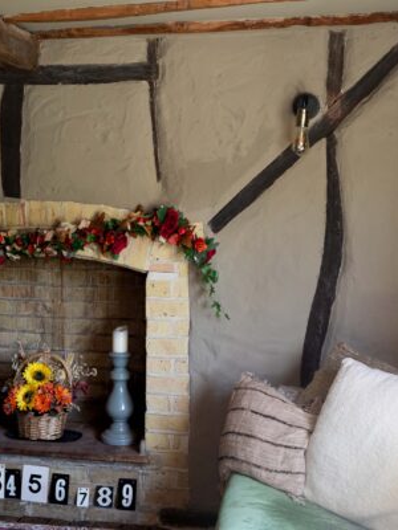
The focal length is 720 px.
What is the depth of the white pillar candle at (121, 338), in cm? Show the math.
Edges: (120, 326), (119, 353)
Actual size ≈ 13.1 cm
Apparent size = √((120 - 119)² + (353 - 326)²) = 27 px
Depth = focal length · actual size / apparent size = 720 · 13.1 / 27 = 349.3 cm
